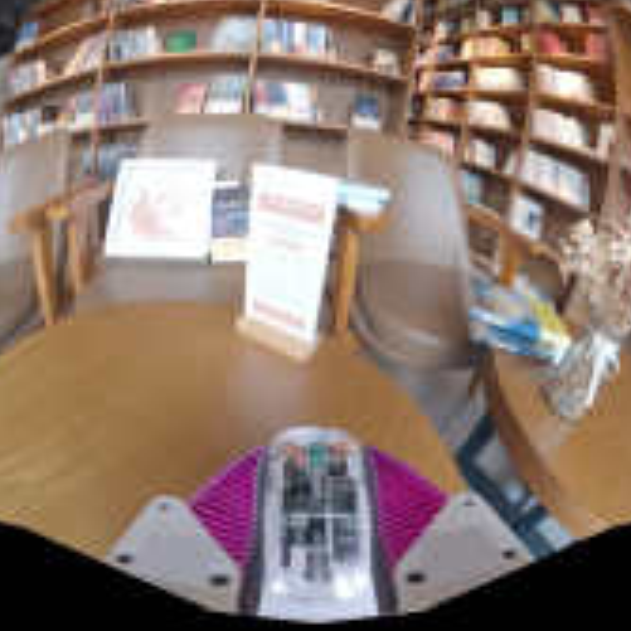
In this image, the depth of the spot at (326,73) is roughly 1632 mm.
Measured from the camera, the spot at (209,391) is 343 mm away.
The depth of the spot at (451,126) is 2817 mm.
